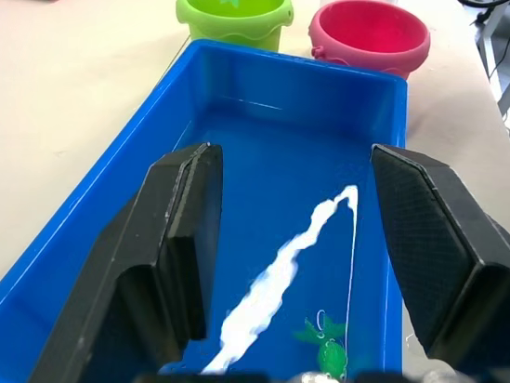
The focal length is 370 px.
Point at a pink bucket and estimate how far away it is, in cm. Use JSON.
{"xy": [369, 34], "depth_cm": 39.9}
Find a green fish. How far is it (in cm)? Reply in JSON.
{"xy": [332, 353], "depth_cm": 20.2}
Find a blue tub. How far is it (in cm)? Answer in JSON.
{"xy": [296, 123], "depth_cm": 33.8}
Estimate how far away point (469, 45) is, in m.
0.523
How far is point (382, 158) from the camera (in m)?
0.090
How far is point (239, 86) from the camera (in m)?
0.332
